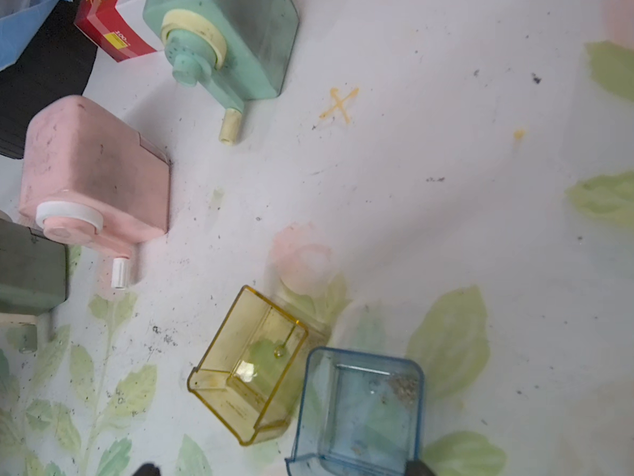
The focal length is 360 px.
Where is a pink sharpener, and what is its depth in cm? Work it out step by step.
Location: (94, 171)
Opposite edges: (52, 239), (133, 129)
Span in pixels = √((133 − 52)² + (239 − 129)²) = 137 px
Physical span ≈ 8.2 cm
Depth = focal length × physical span / span in pixels = 360 × 8.2 / 137 = 21.5 cm
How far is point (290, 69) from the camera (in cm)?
23.4
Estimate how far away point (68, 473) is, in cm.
25.9
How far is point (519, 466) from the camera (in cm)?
14.3
